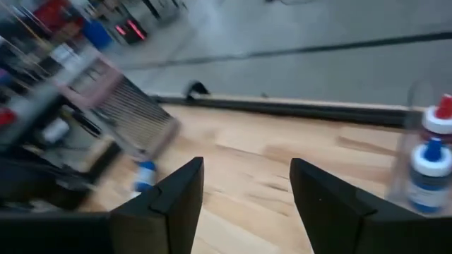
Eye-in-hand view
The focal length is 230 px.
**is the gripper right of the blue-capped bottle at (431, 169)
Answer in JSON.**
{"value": false}

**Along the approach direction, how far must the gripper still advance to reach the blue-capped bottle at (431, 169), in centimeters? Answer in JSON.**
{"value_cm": 8.6}

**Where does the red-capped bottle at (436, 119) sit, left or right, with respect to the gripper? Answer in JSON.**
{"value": "right"}

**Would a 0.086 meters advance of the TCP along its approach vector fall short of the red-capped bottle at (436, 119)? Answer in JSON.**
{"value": true}

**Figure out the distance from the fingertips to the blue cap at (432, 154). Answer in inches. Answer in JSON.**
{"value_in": 7.9}

